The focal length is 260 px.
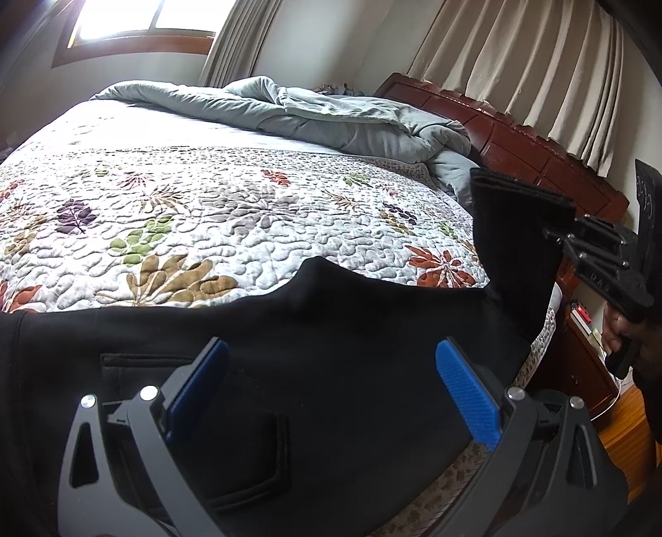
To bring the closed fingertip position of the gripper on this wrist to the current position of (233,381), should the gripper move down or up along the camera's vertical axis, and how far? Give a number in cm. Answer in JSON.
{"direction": "down", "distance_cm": 3.7}

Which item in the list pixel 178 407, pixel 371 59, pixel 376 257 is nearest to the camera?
pixel 178 407

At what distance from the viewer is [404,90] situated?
1.51m

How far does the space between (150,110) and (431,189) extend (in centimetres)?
126.1

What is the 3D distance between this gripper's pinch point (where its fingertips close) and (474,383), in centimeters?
7.6

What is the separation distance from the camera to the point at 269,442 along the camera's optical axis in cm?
12.1

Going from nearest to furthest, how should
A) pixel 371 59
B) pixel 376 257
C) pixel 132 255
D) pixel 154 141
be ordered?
pixel 132 255
pixel 376 257
pixel 154 141
pixel 371 59

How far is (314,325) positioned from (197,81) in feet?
6.87

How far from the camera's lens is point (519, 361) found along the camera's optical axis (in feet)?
0.86

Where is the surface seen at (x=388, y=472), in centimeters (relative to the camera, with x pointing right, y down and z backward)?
(3.7, 13.5, -12.6)

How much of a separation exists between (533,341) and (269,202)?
0.49 meters

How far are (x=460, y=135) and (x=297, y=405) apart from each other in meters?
1.28

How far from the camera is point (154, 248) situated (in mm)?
225

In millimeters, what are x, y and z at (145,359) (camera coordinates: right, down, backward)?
(-118, 56, -121)

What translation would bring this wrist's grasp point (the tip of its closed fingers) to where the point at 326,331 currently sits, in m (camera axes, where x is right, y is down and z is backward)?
(-0.005, 0.016, -0.080)

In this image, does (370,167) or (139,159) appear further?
(370,167)

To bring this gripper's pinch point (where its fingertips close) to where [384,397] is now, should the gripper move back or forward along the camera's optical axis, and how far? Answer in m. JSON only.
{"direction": "forward", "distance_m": 0.047}

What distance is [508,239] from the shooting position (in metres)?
0.25

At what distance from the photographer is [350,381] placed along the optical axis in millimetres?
179

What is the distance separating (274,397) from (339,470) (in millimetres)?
65

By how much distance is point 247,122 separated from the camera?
2.655 ft

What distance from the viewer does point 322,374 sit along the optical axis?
0.578 ft

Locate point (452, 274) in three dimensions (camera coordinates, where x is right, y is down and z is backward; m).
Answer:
(0.214, 0.005, -0.419)

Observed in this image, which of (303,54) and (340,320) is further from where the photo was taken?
(303,54)

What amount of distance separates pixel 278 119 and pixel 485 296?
0.89 meters

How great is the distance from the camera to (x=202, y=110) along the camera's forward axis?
30.46 inches

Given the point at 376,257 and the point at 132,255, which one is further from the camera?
the point at 376,257
